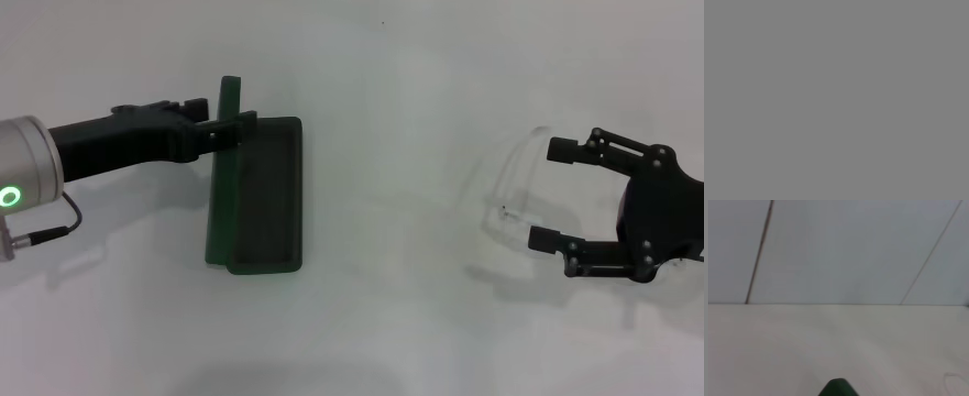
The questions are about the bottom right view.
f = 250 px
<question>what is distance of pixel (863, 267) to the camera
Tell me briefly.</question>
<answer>18.8 inches from the camera.</answer>
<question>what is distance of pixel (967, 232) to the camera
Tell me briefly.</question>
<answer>23.5 inches from the camera.</answer>
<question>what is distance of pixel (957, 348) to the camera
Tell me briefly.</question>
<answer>22.9 inches from the camera.</answer>
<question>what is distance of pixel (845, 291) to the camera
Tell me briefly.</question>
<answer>19.5 inches from the camera.</answer>
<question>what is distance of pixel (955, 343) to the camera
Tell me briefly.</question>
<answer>23.5 inches from the camera.</answer>
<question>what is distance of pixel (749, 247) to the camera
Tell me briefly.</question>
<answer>13.5 inches from the camera.</answer>
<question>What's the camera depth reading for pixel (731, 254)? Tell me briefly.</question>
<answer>Estimated at 13.2 inches.</answer>
